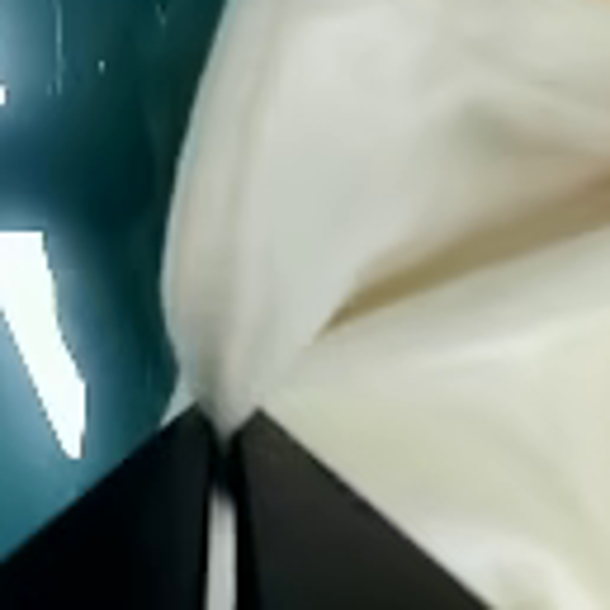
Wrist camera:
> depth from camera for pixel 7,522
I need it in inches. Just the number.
9.4
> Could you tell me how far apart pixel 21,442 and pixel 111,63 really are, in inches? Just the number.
3.2
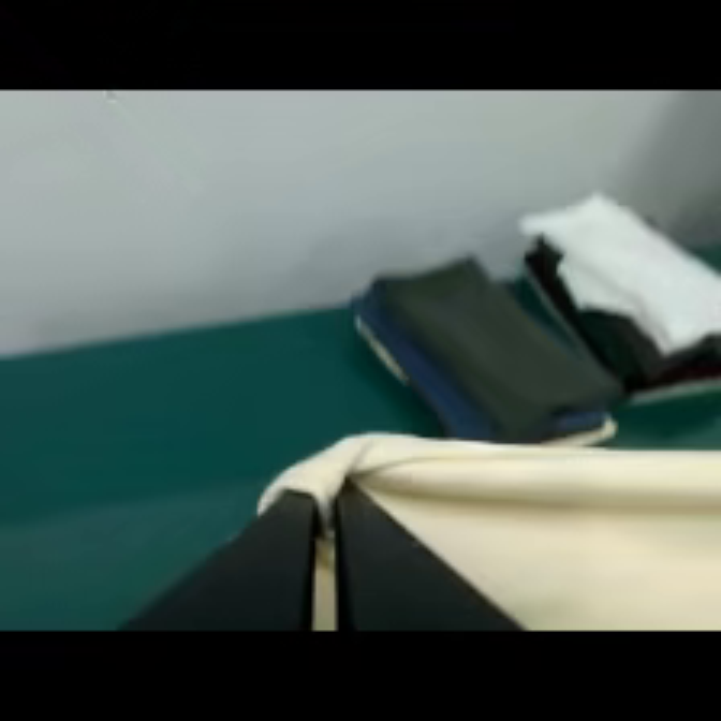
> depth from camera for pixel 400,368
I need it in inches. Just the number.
40.1
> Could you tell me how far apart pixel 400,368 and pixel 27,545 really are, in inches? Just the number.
19.5
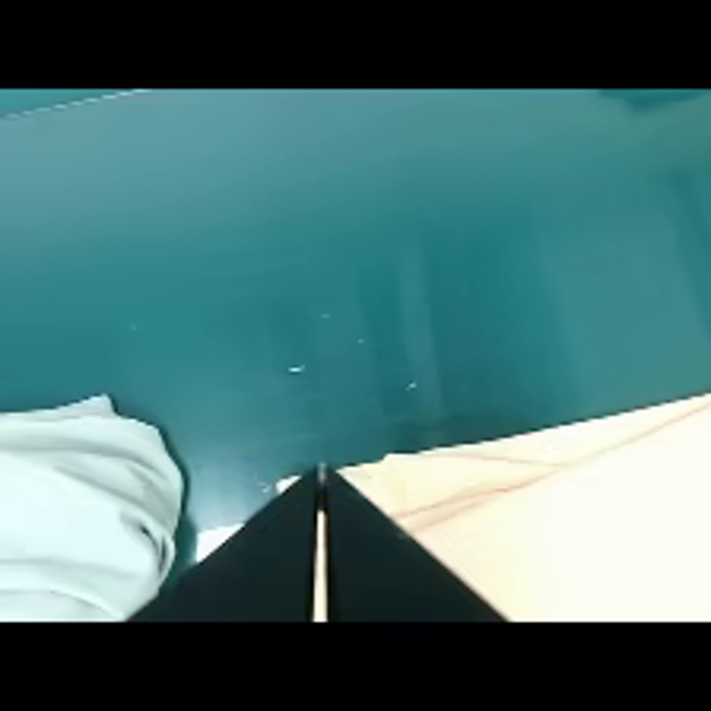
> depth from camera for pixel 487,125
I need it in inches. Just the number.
22.3
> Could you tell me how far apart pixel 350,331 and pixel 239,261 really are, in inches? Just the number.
3.7
